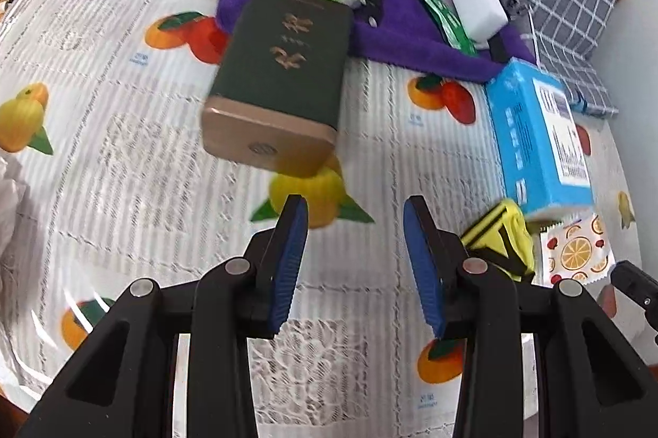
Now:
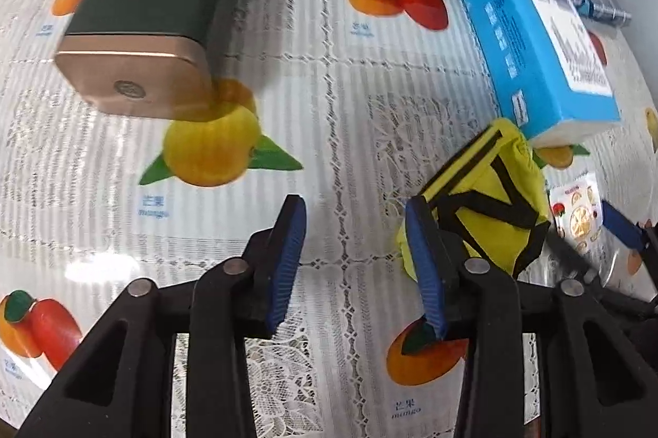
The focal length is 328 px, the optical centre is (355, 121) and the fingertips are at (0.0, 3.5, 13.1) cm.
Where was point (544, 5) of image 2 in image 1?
[549, 115]
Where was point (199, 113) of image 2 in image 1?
[300, 171]
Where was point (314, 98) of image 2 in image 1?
[383, 170]
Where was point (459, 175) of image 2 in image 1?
[477, 236]
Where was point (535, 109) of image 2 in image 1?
[532, 193]
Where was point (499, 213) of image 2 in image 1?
[500, 262]
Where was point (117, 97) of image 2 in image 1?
[244, 151]
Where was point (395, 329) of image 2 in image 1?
[425, 340]
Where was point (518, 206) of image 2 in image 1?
[513, 260]
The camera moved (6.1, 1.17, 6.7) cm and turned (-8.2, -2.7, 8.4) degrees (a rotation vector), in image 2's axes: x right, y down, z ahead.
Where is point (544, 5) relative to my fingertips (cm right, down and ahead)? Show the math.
Same point in image 1: (549, 115)
Lens distortion: too large to triangulate
Depth by eye ≈ 20.3 cm
Right of the camera ≈ 14.1 cm
Down from the camera ≈ -8.7 cm
From the fingertips = (right, down, depth) - fingertips = (14.1, -8.7, 20.3) - (0.0, 3.5, 13.1) = (14.1, -12.2, 7.2) cm
Would the fingertips close on that exact spot? no
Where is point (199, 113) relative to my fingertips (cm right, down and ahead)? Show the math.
Same point in image 1: (300, 171)
Lens distortion: too large to triangulate
Depth by eye ≈ 15.8 cm
Right of the camera ≈ -8.1 cm
Down from the camera ≈ -0.5 cm
From the fingertips = (right, down, depth) - fingertips = (-8.1, -0.5, 15.8) - (0.0, 3.5, 13.1) = (-8.1, -4.0, 2.7) cm
Would the fingertips close on that exact spot? no
